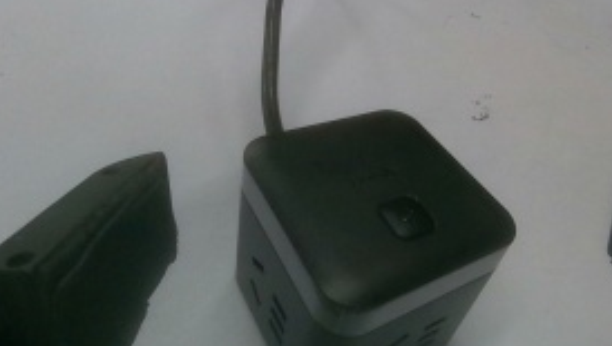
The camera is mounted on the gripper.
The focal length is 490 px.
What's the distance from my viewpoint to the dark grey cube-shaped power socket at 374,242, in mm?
115 mm
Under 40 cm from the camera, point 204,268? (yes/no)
yes
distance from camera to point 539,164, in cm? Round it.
24 cm
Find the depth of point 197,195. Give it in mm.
204 mm
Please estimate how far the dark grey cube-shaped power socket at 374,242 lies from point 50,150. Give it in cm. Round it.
16 cm
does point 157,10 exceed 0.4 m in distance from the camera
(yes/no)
no
